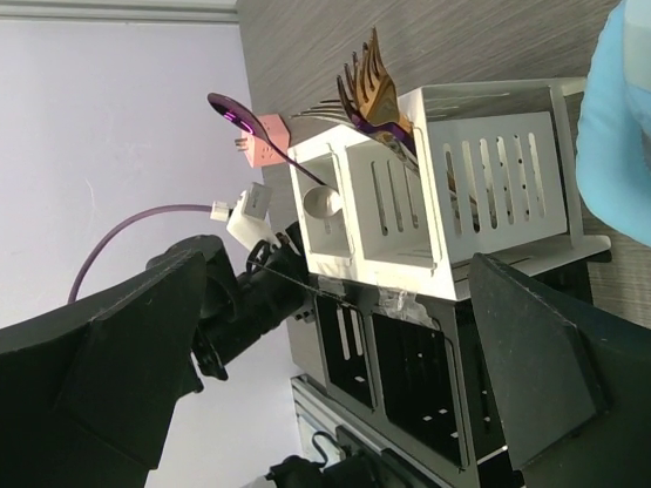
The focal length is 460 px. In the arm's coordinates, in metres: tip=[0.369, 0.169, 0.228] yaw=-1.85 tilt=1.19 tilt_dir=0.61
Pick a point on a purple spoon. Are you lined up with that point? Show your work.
Purple spoon: pixel (225, 106)
Going straight down, the gripper lands at: (606, 212)
Offset right in the picture ≈ -0.235 m
Offset up in the picture ≈ 0.041 m
Picture right, in the arm's axes = (cos(yaw), sin(yaw)) = (cos(-1.85), sin(-1.85)) = (-0.276, -0.961)
Picture up, in the arm's axes = (-sin(yaw), cos(yaw)) = (0.961, -0.276)
Move = offset right · picture right + offset up · picture up = -0.235 · (-0.276, -0.961) + 0.041 · (0.961, -0.276) = (0.104, 0.215) m
Goal = tip + move = (0.369, 0.169) + (0.104, 0.215) = (0.473, 0.384) m
Distance to move = √(0.104² + 0.215²) = 0.239 m
Lined up (within 0.02 m)? 0.239 ≥ 0.02, so no
